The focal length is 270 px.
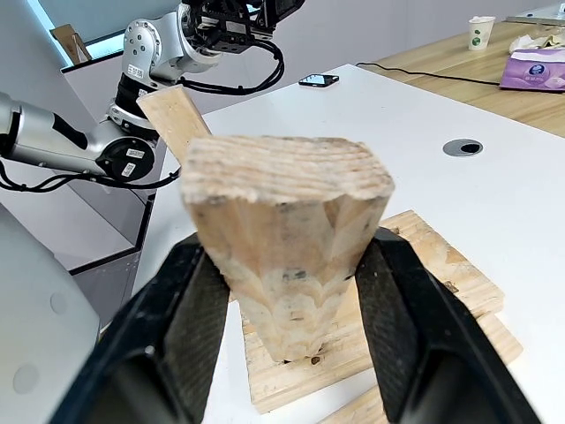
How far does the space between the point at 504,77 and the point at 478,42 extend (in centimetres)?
40.9

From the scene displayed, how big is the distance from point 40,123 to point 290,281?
1.287 ft

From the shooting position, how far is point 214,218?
0.200ft

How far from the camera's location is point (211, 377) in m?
0.074

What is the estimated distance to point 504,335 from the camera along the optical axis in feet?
0.738

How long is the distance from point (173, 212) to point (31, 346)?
34.3cm

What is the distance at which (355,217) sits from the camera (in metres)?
0.063

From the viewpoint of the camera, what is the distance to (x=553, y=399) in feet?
0.634

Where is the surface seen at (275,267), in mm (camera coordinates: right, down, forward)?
(-3, 12, 71)

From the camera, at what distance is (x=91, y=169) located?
1.170ft

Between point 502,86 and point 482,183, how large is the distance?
1.232ft

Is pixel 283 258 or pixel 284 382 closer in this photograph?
pixel 283 258

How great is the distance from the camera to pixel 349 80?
35.21 inches

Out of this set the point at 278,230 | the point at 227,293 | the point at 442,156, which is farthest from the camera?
the point at 442,156

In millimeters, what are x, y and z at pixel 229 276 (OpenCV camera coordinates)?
(-17, 16, 77)

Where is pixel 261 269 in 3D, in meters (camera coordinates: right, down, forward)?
(-0.007, 0.013, 0.073)

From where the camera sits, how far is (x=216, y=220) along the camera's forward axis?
6.1 centimetres

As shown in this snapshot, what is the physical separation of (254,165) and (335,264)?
0.114ft

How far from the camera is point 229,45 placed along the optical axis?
0.986ft

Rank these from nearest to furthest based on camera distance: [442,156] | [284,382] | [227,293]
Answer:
[227,293], [284,382], [442,156]

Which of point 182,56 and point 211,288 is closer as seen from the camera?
point 211,288

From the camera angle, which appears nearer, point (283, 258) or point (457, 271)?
point (283, 258)
